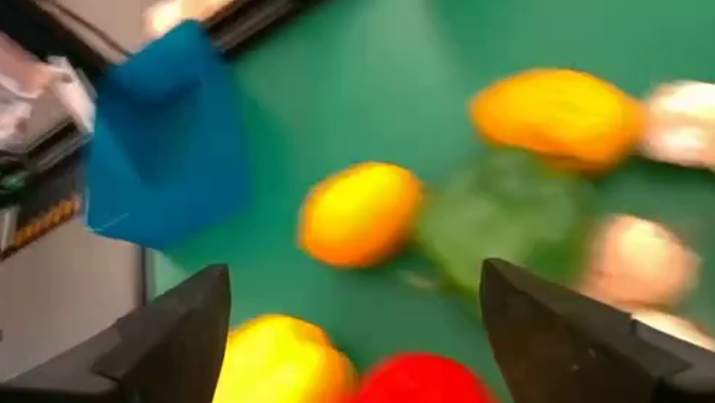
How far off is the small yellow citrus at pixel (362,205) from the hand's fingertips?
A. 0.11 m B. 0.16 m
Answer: B
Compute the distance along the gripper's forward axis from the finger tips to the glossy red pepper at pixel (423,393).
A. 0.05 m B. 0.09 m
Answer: A
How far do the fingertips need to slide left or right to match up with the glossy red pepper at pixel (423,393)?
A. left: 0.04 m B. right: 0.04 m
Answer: B
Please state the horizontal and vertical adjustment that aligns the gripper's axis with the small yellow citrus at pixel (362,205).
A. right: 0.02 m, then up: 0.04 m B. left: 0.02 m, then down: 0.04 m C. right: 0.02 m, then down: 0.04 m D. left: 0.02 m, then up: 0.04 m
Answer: C
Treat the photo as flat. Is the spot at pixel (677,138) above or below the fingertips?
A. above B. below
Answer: A
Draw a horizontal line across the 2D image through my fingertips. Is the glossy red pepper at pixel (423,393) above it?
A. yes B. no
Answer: B
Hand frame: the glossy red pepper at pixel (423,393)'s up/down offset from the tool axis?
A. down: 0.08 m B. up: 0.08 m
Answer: A
